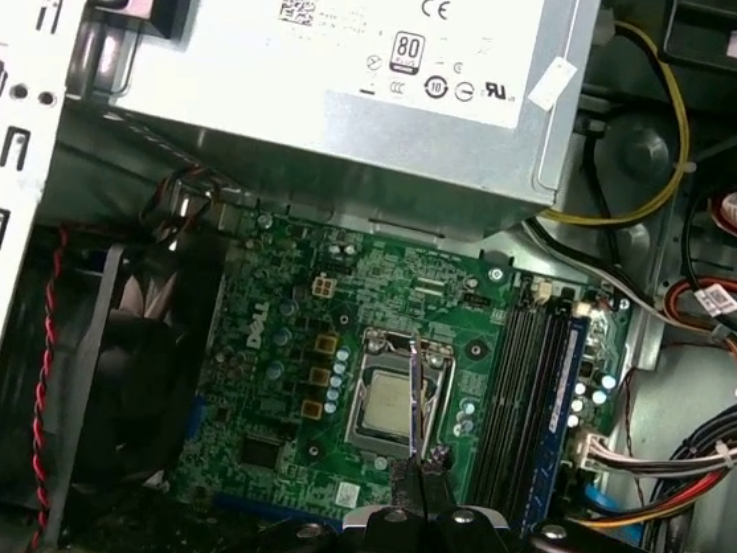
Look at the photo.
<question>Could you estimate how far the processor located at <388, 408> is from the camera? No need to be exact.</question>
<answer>0.29 meters</answer>
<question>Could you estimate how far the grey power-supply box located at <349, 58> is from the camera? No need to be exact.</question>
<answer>0.15 meters</answer>
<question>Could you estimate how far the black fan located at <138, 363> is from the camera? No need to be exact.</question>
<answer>0.19 meters</answer>
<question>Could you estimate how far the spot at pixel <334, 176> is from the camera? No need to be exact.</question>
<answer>0.19 meters</answer>
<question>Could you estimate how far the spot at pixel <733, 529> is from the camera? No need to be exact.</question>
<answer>0.30 meters</answer>
